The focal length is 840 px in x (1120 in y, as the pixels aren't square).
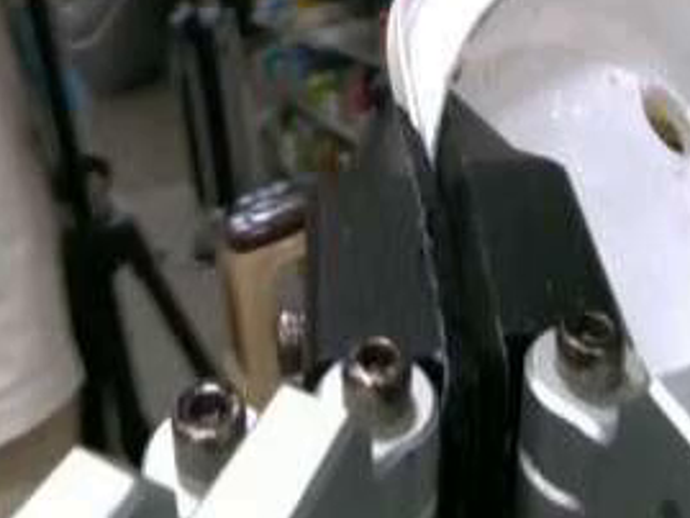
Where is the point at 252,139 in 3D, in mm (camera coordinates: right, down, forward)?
(-509, -510, 4662)

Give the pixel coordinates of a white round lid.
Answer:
[673,132]

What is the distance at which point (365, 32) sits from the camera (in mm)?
3236

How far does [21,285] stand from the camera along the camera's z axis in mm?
734

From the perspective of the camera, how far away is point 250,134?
465.5cm

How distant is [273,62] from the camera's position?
438.5cm

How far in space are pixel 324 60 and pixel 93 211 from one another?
2.914m

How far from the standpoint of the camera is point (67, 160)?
2.959 ft

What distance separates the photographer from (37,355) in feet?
2.452

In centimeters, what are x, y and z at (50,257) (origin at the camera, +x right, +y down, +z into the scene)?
(-27.0, -0.2, 76.7)

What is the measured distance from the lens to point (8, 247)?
727 millimetres

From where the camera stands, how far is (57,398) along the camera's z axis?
76.2cm
